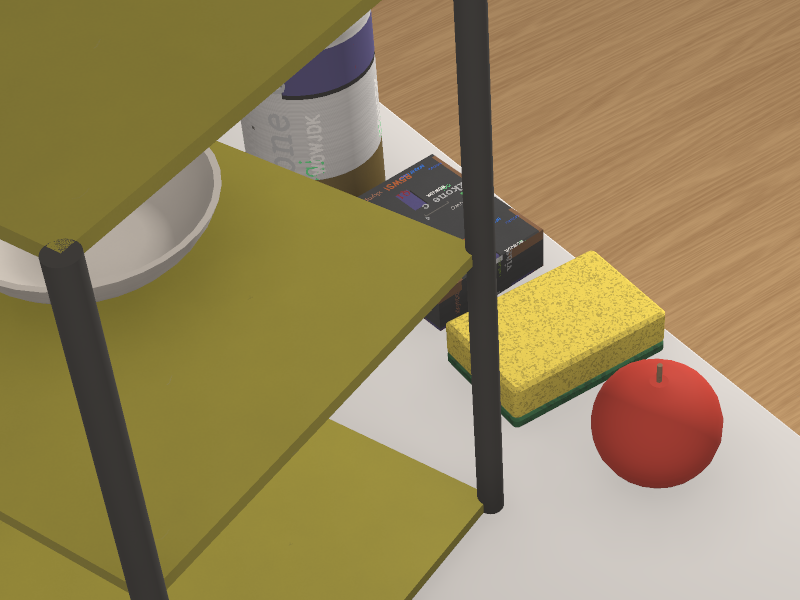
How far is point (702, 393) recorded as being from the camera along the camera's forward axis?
0.800 m

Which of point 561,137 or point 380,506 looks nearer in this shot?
point 380,506

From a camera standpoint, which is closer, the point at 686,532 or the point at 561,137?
the point at 686,532

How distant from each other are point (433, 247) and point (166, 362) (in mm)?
120

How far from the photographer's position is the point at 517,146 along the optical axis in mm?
2458

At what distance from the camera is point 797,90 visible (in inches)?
98.92

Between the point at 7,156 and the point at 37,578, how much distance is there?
328 mm

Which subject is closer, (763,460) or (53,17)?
(53,17)

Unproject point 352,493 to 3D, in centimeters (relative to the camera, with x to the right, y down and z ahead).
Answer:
(-2.2, 9.1, 82.8)

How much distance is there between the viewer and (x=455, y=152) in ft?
8.060

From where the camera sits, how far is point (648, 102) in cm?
251.3

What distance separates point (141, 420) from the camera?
657mm

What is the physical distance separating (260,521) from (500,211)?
0.225 meters

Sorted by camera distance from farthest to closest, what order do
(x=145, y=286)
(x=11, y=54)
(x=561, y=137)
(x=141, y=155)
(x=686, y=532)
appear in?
(x=561, y=137), (x=686, y=532), (x=145, y=286), (x=11, y=54), (x=141, y=155)

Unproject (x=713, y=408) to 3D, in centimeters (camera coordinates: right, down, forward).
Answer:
(14.3, 4.9, 80.1)

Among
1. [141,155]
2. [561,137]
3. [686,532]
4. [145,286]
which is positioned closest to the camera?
[141,155]

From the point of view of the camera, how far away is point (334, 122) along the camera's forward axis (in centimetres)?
92.5

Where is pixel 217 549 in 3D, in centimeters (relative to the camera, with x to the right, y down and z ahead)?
(-8.4, 11.4, 80.8)

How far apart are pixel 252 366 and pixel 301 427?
1.52 inches

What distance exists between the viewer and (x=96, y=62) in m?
0.559

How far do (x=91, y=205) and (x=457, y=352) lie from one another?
0.396 metres

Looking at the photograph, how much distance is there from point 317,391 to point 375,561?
0.160 meters

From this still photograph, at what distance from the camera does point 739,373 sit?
83.15 inches
